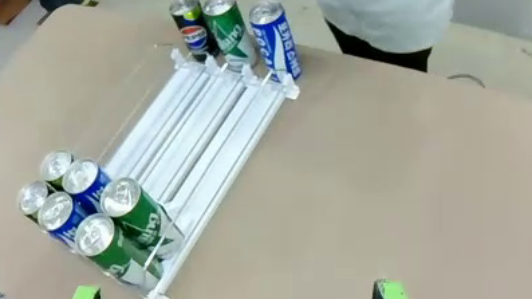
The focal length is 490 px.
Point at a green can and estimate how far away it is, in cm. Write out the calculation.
Position in the image: (140, 216)
Endpoints: (127, 234), (157, 203)
Size in the image = √((157 − 127)² + (234 − 203)²) = 43 px
Real size ≈ 5.1 cm
Depth = focal length × real size / size in the image = 490 × 5.1 / 43 = 58.1 cm
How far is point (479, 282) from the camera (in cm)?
50.7
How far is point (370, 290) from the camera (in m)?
0.54
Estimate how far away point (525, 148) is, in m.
0.58
